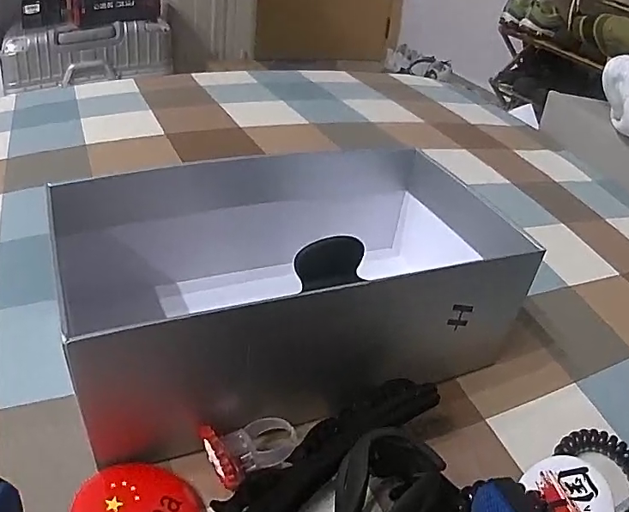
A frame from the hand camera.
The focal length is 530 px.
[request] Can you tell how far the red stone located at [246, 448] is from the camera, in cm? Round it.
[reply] Roughly 16 centimetres.
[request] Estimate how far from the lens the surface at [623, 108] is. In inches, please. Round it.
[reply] Roughly 18 inches.
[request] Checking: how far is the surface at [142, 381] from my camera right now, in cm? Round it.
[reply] Roughly 14 centimetres.
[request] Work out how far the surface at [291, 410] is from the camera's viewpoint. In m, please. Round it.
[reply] Roughly 0.18 metres.
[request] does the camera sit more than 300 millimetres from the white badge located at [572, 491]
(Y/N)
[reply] N.
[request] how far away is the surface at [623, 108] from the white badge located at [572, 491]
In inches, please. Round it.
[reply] Roughly 17 inches.
